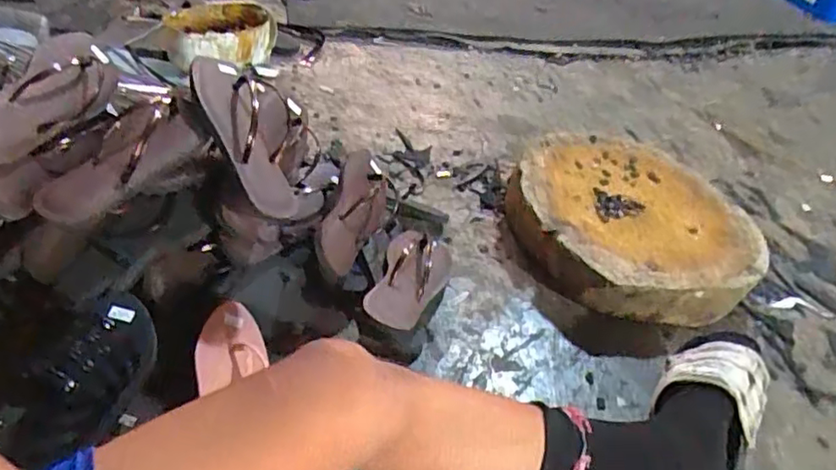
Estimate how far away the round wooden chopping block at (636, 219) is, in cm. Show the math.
Endpoints: (522, 156), (744, 299)
Physical size ≈ 39.4 cm
Apparent size = √((744 − 522)² + (299 − 156)²) = 264 px
Focal length ≈ 620 px
Distance = focal length × physical size ÷ apparent size = 620 × 39.4 ÷ 264 = 92.5 cm
